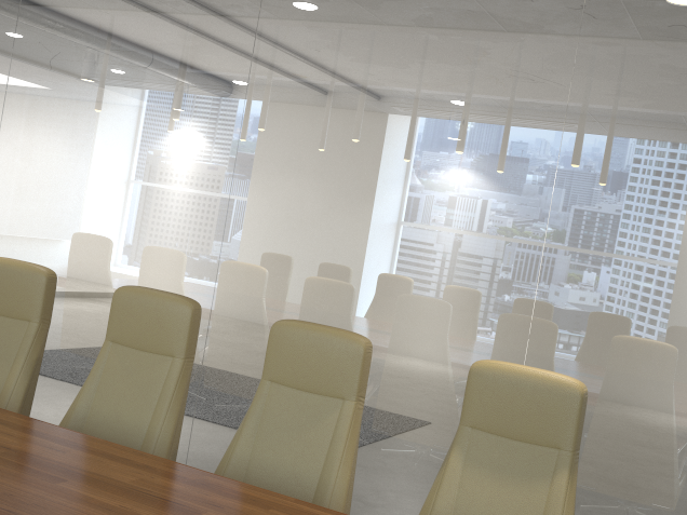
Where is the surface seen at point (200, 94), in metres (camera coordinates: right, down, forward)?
(-0.92, -1.05, 6.12)

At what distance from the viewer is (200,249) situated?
6065 millimetres

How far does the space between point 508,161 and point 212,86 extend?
2.00 metres

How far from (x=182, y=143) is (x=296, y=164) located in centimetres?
85

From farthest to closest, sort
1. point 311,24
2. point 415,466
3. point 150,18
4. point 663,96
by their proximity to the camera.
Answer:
point 150,18, point 311,24, point 415,466, point 663,96

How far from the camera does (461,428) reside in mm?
3552

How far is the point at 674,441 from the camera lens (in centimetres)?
486

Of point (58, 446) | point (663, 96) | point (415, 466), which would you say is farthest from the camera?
point (415, 466)

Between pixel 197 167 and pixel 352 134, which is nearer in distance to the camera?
pixel 352 134

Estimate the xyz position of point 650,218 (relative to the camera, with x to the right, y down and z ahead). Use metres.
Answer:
(1.58, -0.20, 4.95)

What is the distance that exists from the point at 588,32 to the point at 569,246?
1145 millimetres

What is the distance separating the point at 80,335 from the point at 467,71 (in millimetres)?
3106

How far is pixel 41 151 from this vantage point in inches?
262

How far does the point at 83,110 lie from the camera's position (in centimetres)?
651

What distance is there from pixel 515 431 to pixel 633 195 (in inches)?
78.7

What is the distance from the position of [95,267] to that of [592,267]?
10.7 feet

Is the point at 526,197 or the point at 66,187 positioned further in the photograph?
the point at 66,187

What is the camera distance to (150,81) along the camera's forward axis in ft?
20.6

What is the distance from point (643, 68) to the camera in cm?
500

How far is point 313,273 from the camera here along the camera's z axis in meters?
5.73

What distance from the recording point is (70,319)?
6.47 m

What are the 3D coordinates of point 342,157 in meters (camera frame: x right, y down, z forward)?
(0.00, -0.60, 5.68)
